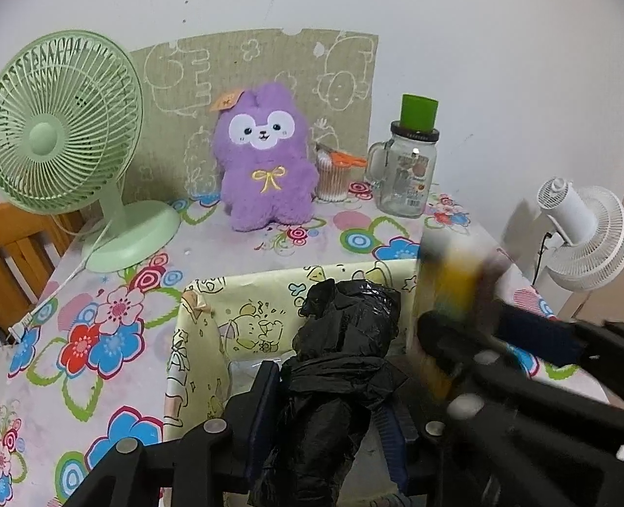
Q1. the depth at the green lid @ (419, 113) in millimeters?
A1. It's roughly 363 mm from the lens.

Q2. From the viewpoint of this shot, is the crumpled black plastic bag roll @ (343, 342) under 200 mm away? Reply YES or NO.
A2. YES

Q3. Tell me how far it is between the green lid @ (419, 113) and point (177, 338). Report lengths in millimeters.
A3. It's about 390 mm.

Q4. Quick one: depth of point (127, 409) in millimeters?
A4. Estimated at 201 mm.

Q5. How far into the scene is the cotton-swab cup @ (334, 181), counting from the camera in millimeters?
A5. Depth: 462 mm.

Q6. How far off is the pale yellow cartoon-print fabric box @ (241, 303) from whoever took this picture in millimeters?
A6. Somewhere near 200 mm.

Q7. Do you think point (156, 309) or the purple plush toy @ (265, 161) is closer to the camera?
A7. Going with point (156, 309).

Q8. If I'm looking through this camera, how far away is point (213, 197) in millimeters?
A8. Estimated at 499 mm.

